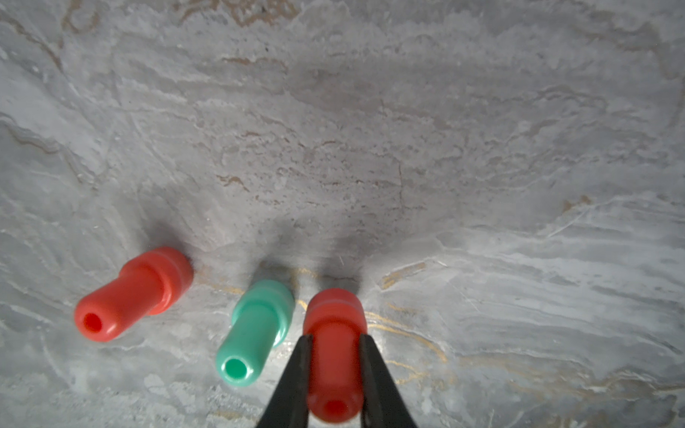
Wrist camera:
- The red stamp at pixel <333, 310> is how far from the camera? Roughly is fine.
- 10 cm.
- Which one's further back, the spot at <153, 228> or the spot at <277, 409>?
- The spot at <153, 228>.
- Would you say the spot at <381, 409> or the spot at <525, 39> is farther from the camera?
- The spot at <525, 39>.
